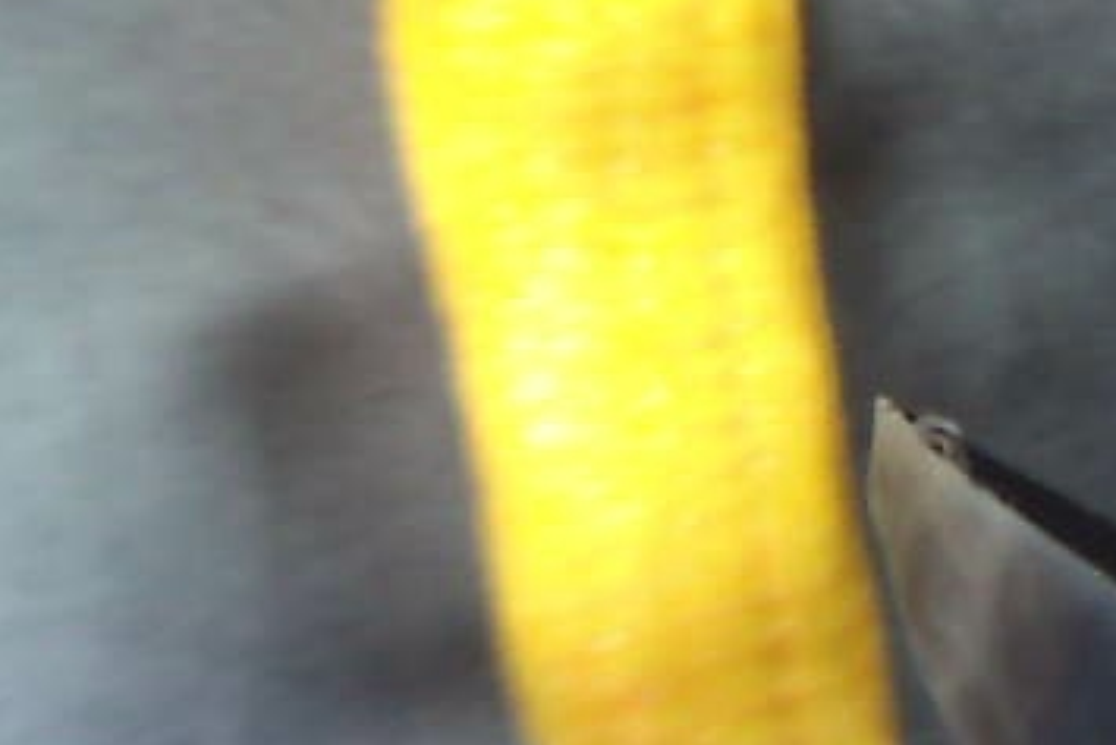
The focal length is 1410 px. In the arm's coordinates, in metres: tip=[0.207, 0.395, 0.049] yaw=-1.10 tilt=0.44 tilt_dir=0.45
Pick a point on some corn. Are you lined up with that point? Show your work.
Corn: pixel (642, 366)
Going straight down, the gripper lands at: (408, 407)
Offset right in the image ≈ 0.021 m
Offset up in the image ≈ 0.008 m
Image right, in the arm's axes = (cos(yaw), sin(yaw)) = (cos(-1.10), sin(-1.10)) = (0.454, -0.891)
Image up, in the arm's axes = (-sin(yaw), cos(yaw)) = (0.891, 0.454)
Move = offset right × image right + offset up × image up = 0.021 × (0.454, -0.891) + 0.008 × (0.891, 0.454) = (0.017, -0.015) m
Target = tip + move = (0.207, 0.395) + (0.017, -0.015) = (0.224, 0.380) m
Distance to move = √(0.017² + (-0.015)²) = 0.023 m
Lined up (within 0.02 m)? 0.023 ≥ 0.02, so no
